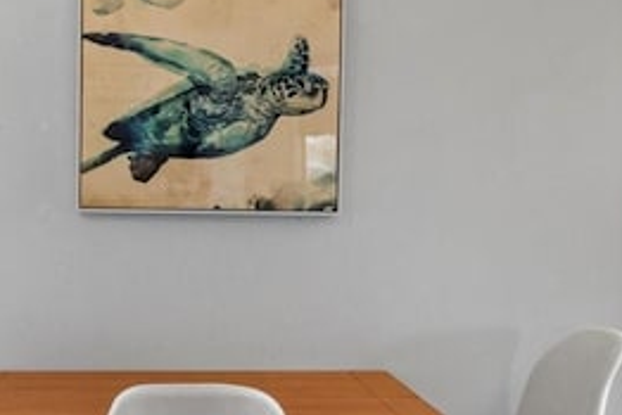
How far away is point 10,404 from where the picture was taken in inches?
92.4

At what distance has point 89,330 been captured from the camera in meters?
2.88

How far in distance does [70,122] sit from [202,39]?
17.0 inches

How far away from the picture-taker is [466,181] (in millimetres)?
2992

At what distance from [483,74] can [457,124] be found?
0.52 feet

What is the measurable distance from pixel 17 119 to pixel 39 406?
89cm

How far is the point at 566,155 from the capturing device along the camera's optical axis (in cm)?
301

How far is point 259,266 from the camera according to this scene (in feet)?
9.63

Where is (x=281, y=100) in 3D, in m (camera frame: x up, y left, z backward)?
(0.29, 0.08, -2.89)

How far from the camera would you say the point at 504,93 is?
3.00 meters

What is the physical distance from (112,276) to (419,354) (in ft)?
2.88

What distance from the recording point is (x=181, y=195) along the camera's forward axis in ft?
9.43

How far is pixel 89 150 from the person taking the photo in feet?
9.34

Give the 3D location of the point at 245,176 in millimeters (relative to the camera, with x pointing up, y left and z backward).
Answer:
(84, 181, -2893)

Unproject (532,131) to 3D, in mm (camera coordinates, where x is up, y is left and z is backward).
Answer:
(212, -615, -3008)

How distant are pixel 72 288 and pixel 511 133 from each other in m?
1.29

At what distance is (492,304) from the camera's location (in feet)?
9.83

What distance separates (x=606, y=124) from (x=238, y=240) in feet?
3.53
